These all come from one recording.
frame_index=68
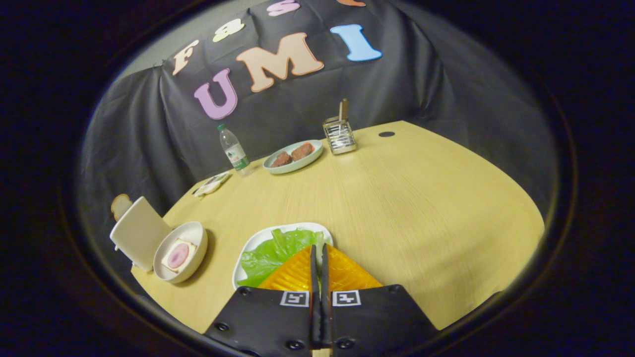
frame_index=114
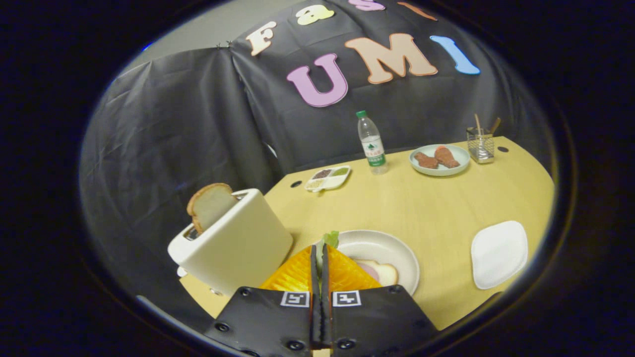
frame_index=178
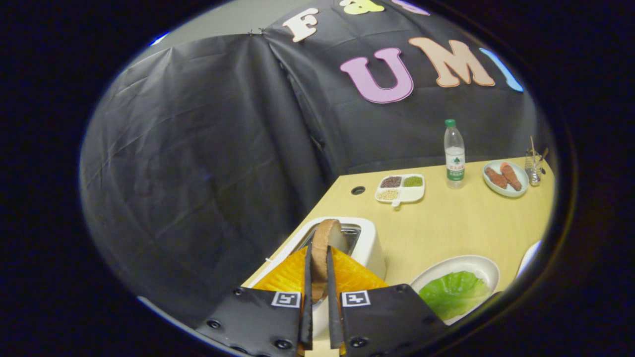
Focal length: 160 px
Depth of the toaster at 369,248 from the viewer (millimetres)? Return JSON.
{"answer_mm": 171}
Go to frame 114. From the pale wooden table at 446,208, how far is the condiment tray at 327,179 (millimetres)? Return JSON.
{"answer_mm": 434}
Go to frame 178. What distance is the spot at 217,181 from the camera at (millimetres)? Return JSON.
{"answer_mm": 554}
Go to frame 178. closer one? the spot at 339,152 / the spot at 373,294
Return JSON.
{"answer": "spot at 373,294"}
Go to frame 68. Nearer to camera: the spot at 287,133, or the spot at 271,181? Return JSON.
{"answer": "spot at 271,181"}
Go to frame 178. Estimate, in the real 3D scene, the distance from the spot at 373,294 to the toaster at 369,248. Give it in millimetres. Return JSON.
{"answer_mm": 115}
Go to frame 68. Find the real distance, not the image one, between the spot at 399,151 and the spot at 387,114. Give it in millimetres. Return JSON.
{"answer_mm": 413}
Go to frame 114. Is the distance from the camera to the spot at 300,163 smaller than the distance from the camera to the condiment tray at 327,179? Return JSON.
{"answer": false}
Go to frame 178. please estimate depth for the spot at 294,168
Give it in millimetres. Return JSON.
{"answer_mm": 861}
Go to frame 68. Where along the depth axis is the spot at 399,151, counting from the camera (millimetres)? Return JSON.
{"answer_mm": 377}
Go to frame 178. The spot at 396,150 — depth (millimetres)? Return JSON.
{"answer_mm": 793}
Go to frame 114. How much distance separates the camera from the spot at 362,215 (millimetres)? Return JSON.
{"answer_mm": 376}
